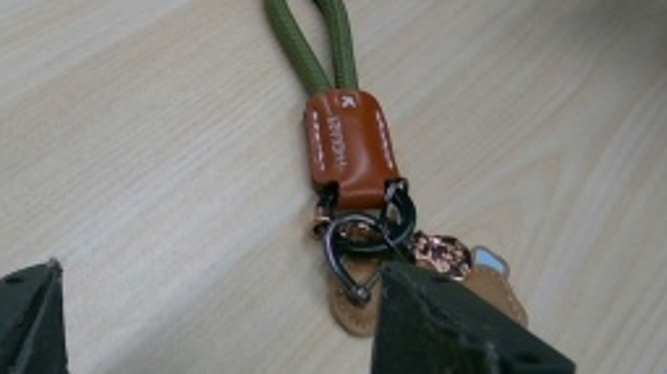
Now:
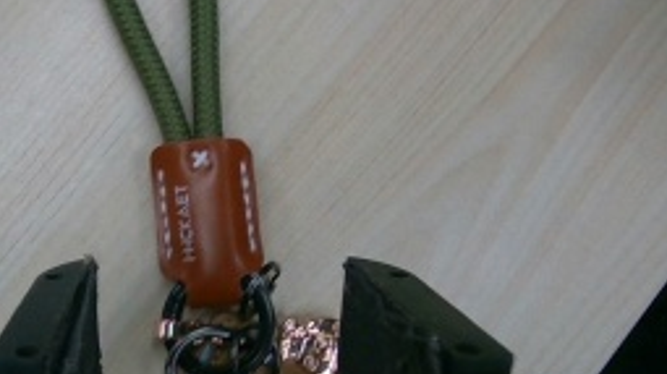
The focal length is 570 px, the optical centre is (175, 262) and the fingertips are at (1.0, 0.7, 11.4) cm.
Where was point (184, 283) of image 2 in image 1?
[337, 183]
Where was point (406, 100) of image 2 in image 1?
[483, 116]
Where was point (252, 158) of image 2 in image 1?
[383, 113]
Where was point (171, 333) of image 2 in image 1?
[328, 217]
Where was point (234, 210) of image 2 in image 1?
[374, 140]
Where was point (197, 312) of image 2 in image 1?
[344, 210]
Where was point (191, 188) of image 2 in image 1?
[341, 119]
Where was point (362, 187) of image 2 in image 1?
[459, 162]
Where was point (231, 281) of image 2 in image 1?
[376, 181]
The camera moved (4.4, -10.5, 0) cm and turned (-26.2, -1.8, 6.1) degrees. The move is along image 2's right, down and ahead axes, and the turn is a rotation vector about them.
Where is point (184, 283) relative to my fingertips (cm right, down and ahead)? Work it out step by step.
Match in image 1: (337, 183)
Lens distortion: small
Without the rotation = (337, 183) rotated by (26.2, 1.8, -6.1) degrees = (365, -150)
Parallax in y = -150 - 283 = -433 px
Pixels from centre = -150 - 262 = -412 px
Depth = (focal length × move down - pixels from centre × move ahead) / parallax = (570 × (-10.5) - (-412) × 0) / (-433) = (-5985 - 0) / (-433) = -5985 / (-433) = 13.8 cm
Right of the camera = (x - centre x) × depth / focal length = (184 - 175) × 13.8 / 570 = 0.2 cm
Down from the camera = (y - centre y) × depth / focal length = (283 - 262) × 13.8 / 570 = 0.5 cm
From the fingertips = (right, down, depth) - fingertips = (0.2, 0.5, 13.8) - (1.0, 0.7, 11.4) = (-0.8, -0.2, 2.4) cm
Between the fingers? no
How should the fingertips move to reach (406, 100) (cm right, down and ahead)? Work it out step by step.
Match in image 1: (483, 116)
Lens distortion: small
Without the rotation = (483, 116) rotated by (26.2, 1.8, -6.1) degrees = (564, -283)
Parallax in y = -283 - 100 = -383 px
Pixels from centre = -283 - 262 = -545 px
Depth = (focal length × move down - pixels from centre × move ahead) / parallax = (570 × (-10.5) - (-545) × 0) / (-383) = (-5985 - 0) / (-383) = -5985 / (-383) = 15.6 cm
Right of the camera = (x - centre x) × depth / focal length = (406 - 175) × 15.6 / 570 = 6.3 cm
Down from the camera = (y - centre y) × depth / focal length = (100 - 262) × 15.6 / 570 = -4.4 cm
From the fingertips = (right, down, depth) - fingertips = (6.3, -4.4, 15.6) - (1.0, 0.7, 11.4) = (5.3, -5.1, 4.2) cm
Between the fingers? no
